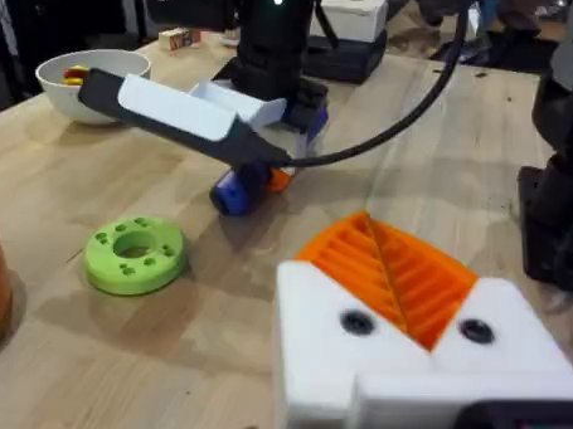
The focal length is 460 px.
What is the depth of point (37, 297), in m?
0.380
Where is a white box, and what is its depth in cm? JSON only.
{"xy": [355, 9], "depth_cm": 75.7}
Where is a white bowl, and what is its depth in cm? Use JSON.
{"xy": [117, 62], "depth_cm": 68.8}
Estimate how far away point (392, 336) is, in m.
0.109
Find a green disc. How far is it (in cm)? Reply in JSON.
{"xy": [135, 258], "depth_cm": 41.4}
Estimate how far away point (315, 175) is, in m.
0.541
